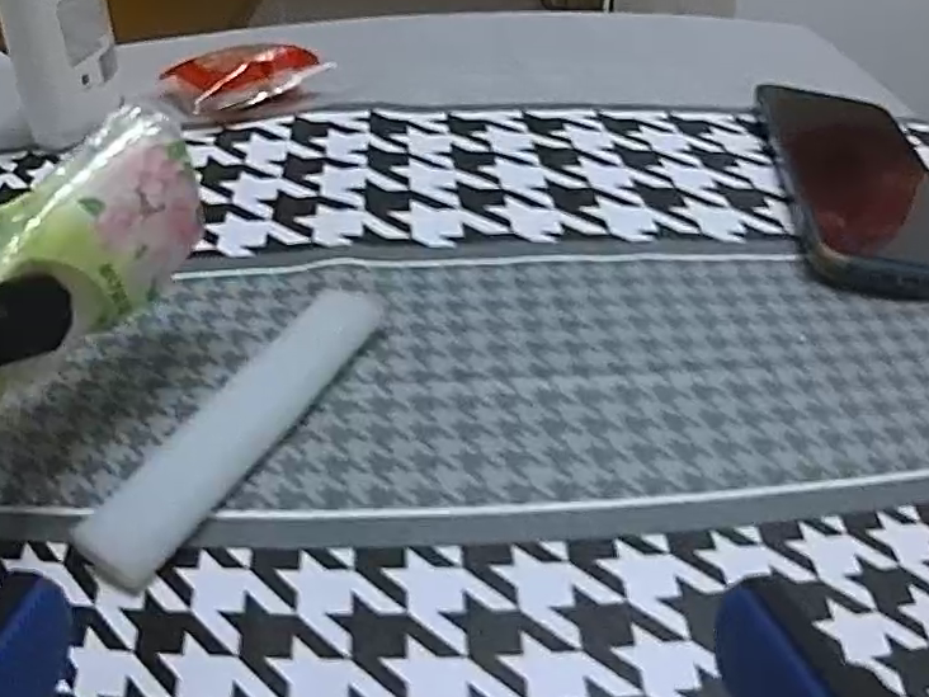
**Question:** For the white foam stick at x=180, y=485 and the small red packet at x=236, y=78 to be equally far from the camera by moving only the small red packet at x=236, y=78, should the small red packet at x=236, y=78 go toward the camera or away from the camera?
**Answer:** toward the camera

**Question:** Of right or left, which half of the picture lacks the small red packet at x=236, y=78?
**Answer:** right

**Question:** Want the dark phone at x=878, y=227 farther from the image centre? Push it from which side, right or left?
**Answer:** left

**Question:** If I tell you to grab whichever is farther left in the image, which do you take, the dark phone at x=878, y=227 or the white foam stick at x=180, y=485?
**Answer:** the white foam stick

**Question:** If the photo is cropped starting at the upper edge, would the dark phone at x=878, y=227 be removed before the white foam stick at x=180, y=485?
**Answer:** yes

